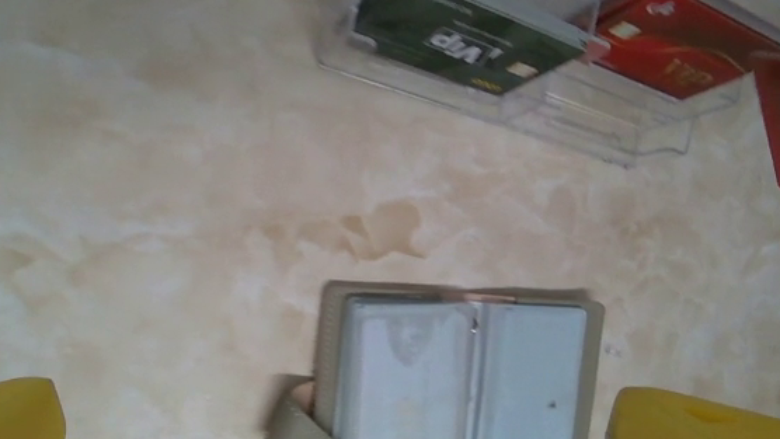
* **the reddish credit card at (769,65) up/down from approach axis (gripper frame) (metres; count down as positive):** -0.02
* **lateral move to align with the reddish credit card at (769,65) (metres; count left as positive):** -0.19
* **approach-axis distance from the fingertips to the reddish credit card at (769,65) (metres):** 0.18
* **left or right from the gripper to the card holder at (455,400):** right
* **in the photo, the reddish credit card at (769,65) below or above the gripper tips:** above
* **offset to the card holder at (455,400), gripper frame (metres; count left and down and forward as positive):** -0.06, 0.12, 0.12
